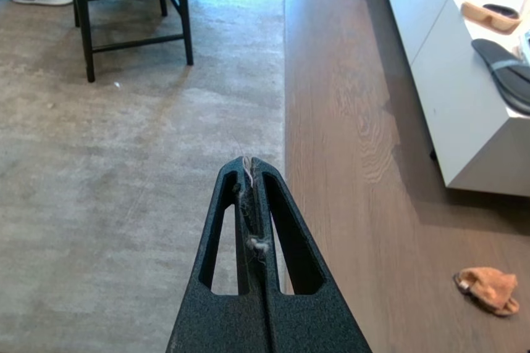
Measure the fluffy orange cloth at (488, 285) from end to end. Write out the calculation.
True size ≈ 10.7 cm
Edge pixels: (483, 304), (494, 268)
Size in pixels = √((494 − 483)² + (304 − 268)²) = 38 px
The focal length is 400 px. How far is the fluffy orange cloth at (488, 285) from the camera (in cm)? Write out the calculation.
Distance from the camera = focal length × true size / size in pixels = 400 × 10.7 / 38 = 112.6 cm
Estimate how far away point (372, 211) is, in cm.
128.2
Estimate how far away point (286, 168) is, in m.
1.303
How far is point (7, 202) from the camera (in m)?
1.217
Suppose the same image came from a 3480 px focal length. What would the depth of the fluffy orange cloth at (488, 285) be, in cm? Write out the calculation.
Distance from the camera = focal length × true size / size in pixels = 3480 × 10.7 / 38 = 979.9 cm
